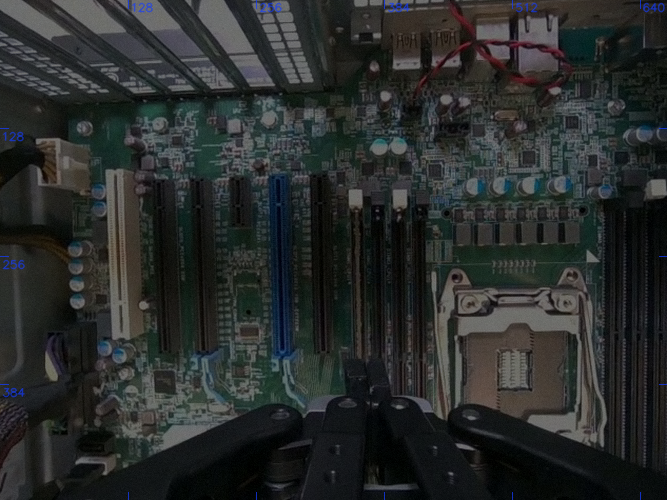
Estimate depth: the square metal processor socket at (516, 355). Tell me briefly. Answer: I'd estimate 205 mm.
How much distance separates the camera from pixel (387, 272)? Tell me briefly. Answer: Pixel (387, 272) sits about 208 mm away.
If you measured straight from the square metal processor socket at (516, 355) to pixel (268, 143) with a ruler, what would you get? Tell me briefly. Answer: I'd say 165 mm.
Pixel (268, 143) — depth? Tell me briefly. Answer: Its depth is about 214 mm.
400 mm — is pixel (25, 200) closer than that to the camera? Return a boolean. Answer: true
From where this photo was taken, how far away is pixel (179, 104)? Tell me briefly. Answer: 216 mm or so.
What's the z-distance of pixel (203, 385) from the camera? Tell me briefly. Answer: I'd estimate 203 mm.
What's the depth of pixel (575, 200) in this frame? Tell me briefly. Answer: It's 204 mm away.
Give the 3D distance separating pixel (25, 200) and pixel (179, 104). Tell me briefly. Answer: I'd say 90 mm.
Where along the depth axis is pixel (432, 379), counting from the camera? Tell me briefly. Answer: It's 209 mm away.
